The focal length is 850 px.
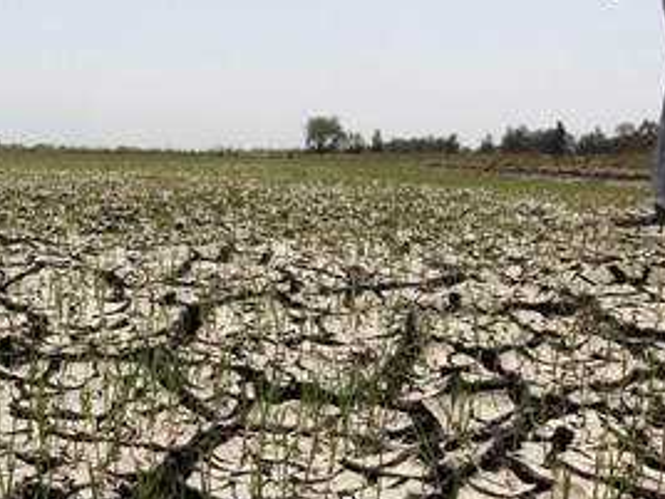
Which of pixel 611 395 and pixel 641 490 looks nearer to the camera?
pixel 641 490

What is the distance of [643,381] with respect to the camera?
228 centimetres

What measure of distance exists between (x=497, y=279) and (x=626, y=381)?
1321mm

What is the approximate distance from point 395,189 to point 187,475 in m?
8.64

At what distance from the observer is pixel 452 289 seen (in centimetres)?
337

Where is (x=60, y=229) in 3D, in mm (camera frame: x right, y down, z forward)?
(-1567, -112, 4748)

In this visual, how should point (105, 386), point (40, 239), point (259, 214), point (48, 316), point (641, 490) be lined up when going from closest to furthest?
point (641, 490), point (105, 386), point (48, 316), point (40, 239), point (259, 214)

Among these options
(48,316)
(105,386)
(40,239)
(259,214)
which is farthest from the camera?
(259,214)

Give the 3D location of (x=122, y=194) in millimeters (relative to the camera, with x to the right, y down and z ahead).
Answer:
(-1936, -500, 7629)

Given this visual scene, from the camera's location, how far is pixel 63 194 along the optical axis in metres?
7.41

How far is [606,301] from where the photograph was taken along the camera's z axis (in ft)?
10.4

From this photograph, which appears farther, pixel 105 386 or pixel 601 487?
pixel 105 386

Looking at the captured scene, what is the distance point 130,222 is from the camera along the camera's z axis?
5.32 meters

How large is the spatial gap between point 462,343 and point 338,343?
0.36m

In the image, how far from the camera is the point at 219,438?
1.78 meters

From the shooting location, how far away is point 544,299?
3203 mm

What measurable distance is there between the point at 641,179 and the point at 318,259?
12476 millimetres

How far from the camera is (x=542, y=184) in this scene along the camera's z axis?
1241 centimetres

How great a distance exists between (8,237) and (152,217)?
4.49 feet

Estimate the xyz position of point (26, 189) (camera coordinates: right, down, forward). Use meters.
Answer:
(-2.97, -0.57, 7.93)

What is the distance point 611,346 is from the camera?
261 centimetres

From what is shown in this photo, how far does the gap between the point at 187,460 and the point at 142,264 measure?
2124 mm
